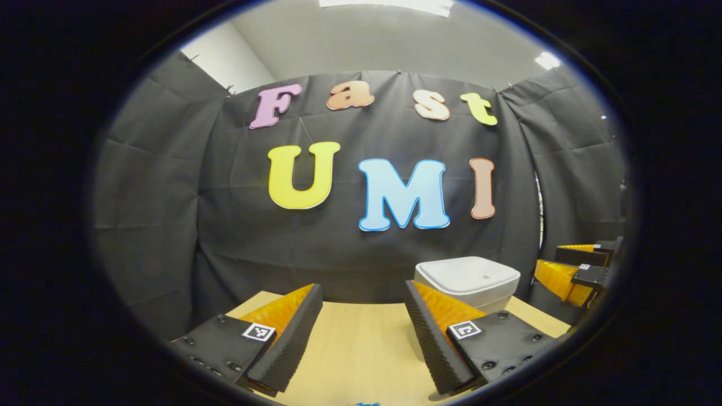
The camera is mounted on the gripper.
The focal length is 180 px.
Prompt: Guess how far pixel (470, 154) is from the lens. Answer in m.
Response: About 0.702 m.

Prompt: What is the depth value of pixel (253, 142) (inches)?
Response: The depth is 29.1 in.

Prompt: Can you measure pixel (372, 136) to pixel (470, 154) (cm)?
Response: About 47.2 cm.

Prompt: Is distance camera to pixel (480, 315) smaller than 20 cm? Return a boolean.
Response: true

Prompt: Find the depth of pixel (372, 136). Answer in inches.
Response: The camera is 29.2 in from pixel (372, 136).

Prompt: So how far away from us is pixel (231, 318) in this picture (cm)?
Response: I'd say 6.2 cm.

